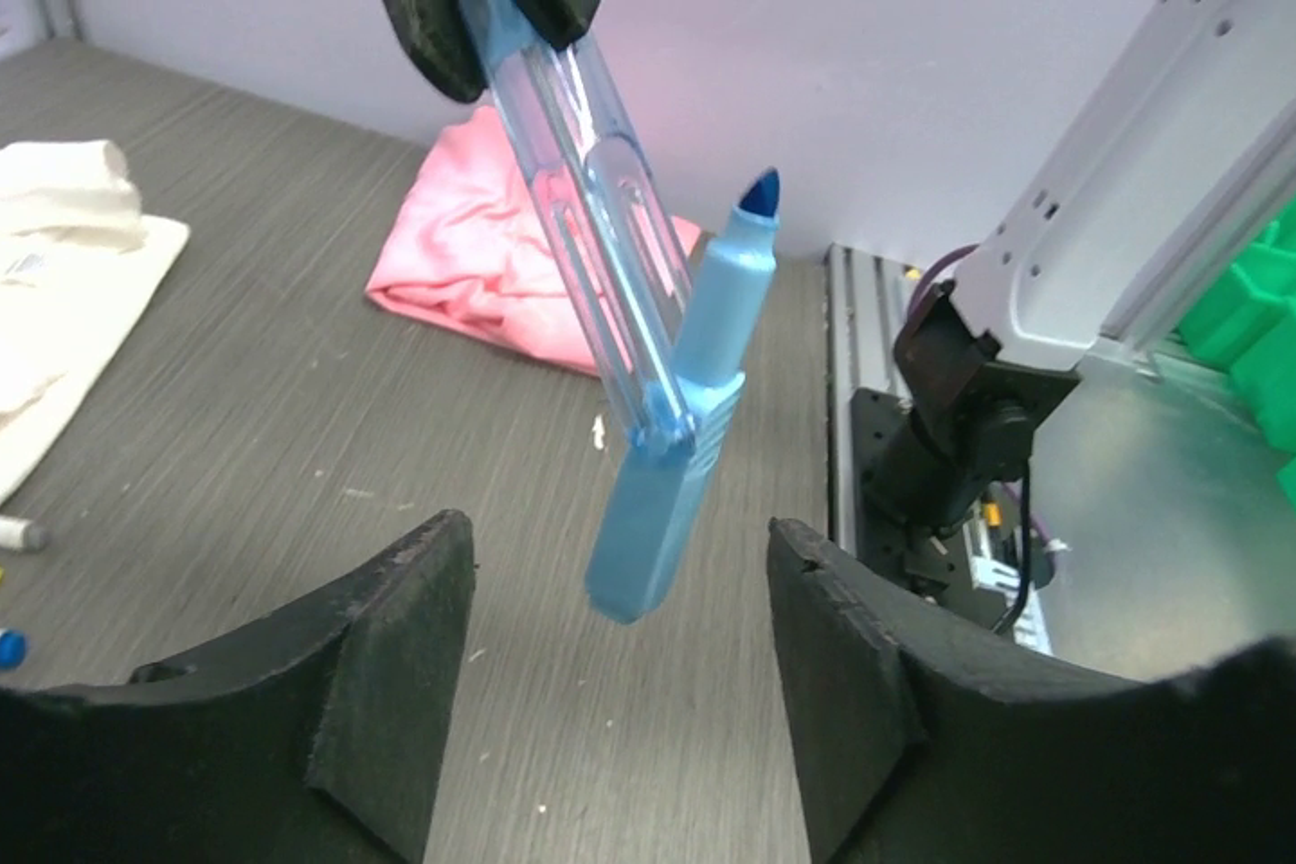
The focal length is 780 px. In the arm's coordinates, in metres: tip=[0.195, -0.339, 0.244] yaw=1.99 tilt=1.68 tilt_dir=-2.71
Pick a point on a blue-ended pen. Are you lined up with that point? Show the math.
Blue-ended pen: pixel (661, 481)
Spot straight below the gripper: (618, 529)
Offset right in the image ≈ 0.002 m
Offset up in the image ≈ -0.014 m, ignoring height (the point only appears above the landing spot because of the viewpoint)
Image right, in the arm's axes = (cos(yaw), sin(yaw)) = (cos(1.99), sin(1.99)) = (-0.407, 0.913)
Image up, in the arm's axes = (-sin(yaw), cos(yaw)) = (-0.913, -0.407)
Move = offset right × image right + offset up × image up = 0.002 × (-0.407, 0.913) + (-0.014) × (-0.913, -0.407) = (0.012, 0.008) m
Target = tip + move = (0.195, -0.339) + (0.012, 0.008) = (0.207, -0.331) m
Distance to move = √(0.012² + 0.008²) = 0.014 m
Lined up (within 0.02 m)? 0.014 < 0.02, so yes
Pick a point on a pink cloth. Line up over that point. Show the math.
Pink cloth: pixel (465, 274)
Spot straight below the gripper: (618, 529)
Offset right in the image ≈ -0.075 m
Offset up in the image ≈ 0.365 m
Image right, in the arm's axes = (cos(yaw), sin(yaw)) = (cos(1.99), sin(1.99)) = (-0.407, 0.913)
Image up, in the arm's axes = (-sin(yaw), cos(yaw)) = (-0.913, -0.407)
Move = offset right × image right + offset up × image up = -0.075 × (-0.407, 0.913) + 0.365 × (-0.913, -0.407) = (-0.303, -0.217) m
Target = tip + move = (0.195, -0.339) + (-0.303, -0.217) = (-0.108, -0.556) m
Distance to move = √((-0.303)² + (-0.217)²) = 0.373 m
Lined up before moving (within 0.02 m)? 0.373 ≥ 0.02, so no
